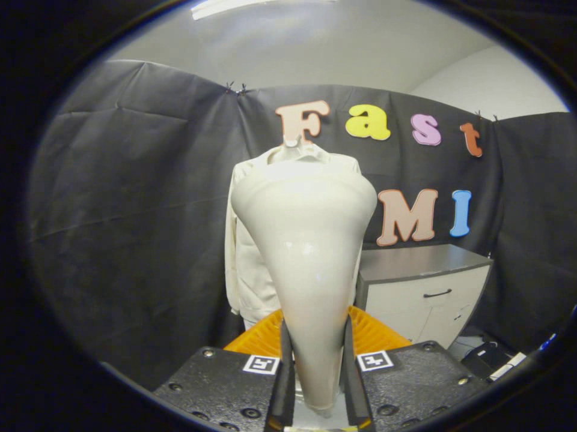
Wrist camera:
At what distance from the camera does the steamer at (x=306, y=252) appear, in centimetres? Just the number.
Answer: 10.8
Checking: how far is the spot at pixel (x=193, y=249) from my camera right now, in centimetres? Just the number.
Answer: 66.1
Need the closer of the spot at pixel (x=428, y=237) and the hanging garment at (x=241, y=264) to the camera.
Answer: hanging garment at (x=241, y=264)
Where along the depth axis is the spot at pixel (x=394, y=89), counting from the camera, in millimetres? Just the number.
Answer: 1400
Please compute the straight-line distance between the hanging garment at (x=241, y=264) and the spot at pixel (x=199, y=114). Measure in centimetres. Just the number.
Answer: 72.7
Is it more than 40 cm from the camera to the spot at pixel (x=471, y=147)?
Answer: yes
